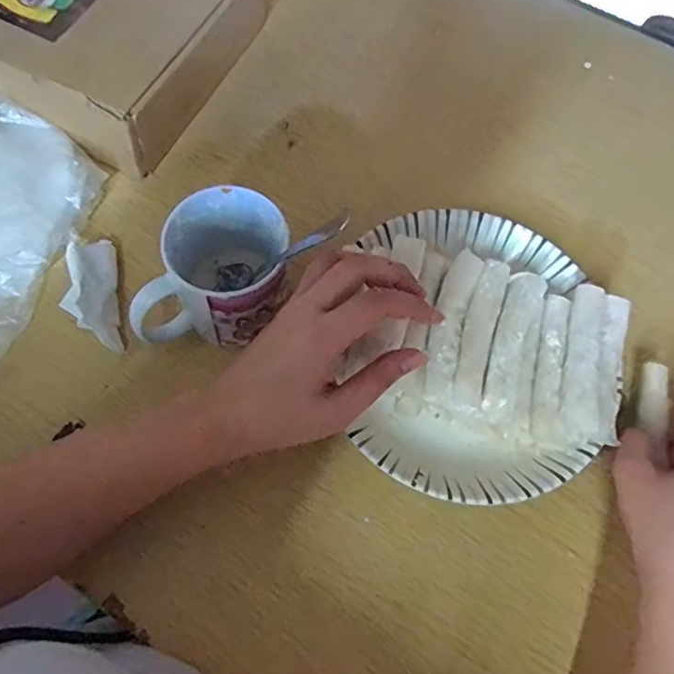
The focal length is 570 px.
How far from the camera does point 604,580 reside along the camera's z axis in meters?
0.396

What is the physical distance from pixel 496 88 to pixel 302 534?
0.445 metres

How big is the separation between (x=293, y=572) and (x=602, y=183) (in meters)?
0.413

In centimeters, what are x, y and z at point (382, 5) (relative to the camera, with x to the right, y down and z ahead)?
(4.7, -34.4, 57.8)

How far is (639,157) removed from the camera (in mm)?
521

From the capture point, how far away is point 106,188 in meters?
0.463

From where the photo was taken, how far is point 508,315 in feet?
1.325

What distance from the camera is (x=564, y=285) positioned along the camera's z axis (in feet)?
1.450

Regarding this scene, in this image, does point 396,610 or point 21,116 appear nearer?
point 396,610

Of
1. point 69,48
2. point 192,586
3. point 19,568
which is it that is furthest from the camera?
point 69,48

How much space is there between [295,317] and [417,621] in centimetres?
21.1

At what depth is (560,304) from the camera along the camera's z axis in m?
0.417

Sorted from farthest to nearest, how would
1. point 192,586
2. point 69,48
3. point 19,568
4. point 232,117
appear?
1. point 232,117
2. point 69,48
3. point 192,586
4. point 19,568

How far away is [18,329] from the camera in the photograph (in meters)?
0.414

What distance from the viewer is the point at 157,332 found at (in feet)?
1.345

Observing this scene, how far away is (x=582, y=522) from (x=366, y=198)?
293mm

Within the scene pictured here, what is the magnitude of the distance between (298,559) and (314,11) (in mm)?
499

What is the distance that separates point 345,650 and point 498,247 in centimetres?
30.4

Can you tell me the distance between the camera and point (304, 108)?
0.511 metres

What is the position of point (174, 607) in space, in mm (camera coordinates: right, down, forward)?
(-104, 171, 372)

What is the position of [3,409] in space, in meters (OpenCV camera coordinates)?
(-0.234, 0.050, 0.396)
